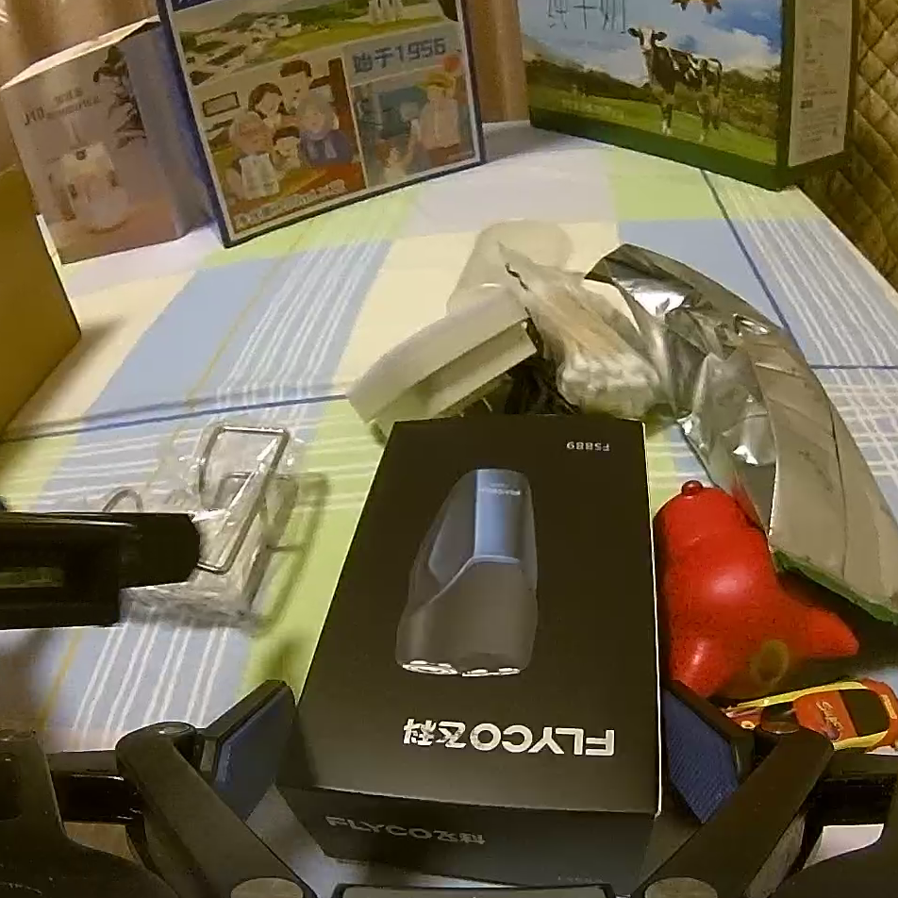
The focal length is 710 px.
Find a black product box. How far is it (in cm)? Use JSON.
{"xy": [476, 720], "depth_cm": 12.5}
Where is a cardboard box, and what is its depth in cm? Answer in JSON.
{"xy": [707, 47], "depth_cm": 40.5}
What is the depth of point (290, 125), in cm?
43.6
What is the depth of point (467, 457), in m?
0.179
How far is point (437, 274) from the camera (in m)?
0.393
